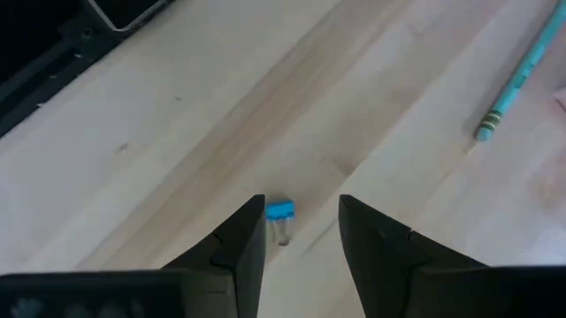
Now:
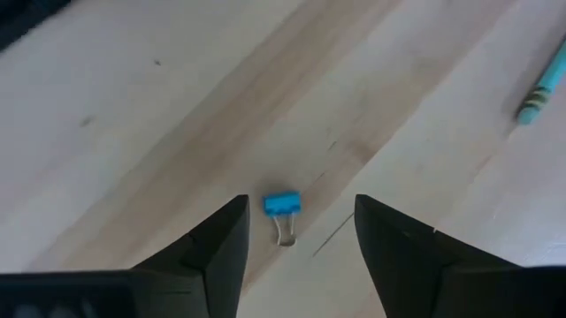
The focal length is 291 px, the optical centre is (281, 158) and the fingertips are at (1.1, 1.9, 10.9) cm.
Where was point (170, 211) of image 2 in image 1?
[189, 218]
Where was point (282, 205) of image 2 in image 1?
[279, 212]
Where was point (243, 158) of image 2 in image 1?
[248, 173]
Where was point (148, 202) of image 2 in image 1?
[172, 210]
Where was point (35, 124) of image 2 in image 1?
[82, 151]
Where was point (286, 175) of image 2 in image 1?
[283, 186]
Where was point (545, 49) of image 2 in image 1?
[499, 78]
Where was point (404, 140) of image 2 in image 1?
[380, 157]
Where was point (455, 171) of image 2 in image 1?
[422, 182]
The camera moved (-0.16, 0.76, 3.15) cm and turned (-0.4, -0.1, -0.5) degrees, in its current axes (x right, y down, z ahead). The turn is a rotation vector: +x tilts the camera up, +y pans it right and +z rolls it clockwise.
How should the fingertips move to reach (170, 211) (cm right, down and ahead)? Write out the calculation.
Match in image 1: (189, 218)
Lens distortion: small
With the camera's turn undone = (189, 218) rotated by (0.4, 0.1, 0.5) degrees = (189, 215)
Disparity in x = 189 - 170 = 19 px
Pixels from centre = 189 - 281 = -92 px
Depth = (focal length * move right - pixels from centre * move ahead) / disparity = (291 * (-0.16) - (-92) * 3.15) / 19 = (-46.56 - (-289.8)) / 19 = 243.24 / 19 = 12.8 cm
Right of the camera = (x - centre x) * depth / focal length = (170 - 281) * 12.8 / 291 = -4.9 cm
Down from the camera = (y - centre y) * depth / focal length = (211 - 158) * 12.8 / 291 = 2.3 cm
From the fingertips = (right, down, depth) - fingertips = (-4.9, 2.3, 12.8) - (1.1, 1.9, 10.9) = (-6.0, 0.4, 1.9) cm
Between the fingers? no
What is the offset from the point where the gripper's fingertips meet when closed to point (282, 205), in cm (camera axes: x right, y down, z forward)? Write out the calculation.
Match in image 1: (279, 212)
Lens distortion: small
With the camera's turn undone = (279, 212) rotated by (0.4, 0.1, 0.5) degrees = (279, 210)
Disparity in y = 210 - 205 = 5 px, too small to triangulate
Estimated depth: about 12.9 cm
Right of the camera = (x - centre x) * depth / focal length = (282 - 281) * 12.9 / 291 = 0.0 cm
Down from the camera = (y - centre y) * depth / focal length = (205 - 158) * 12.9 / 291 = 2.1 cm
From the fingertips = (right, down, depth) - fingertips = (0.0, 2.1, 12.9) - (1.1, 1.9, 10.9) = (-1.1, 0.2, 2.0) cm
Between the fingers? no
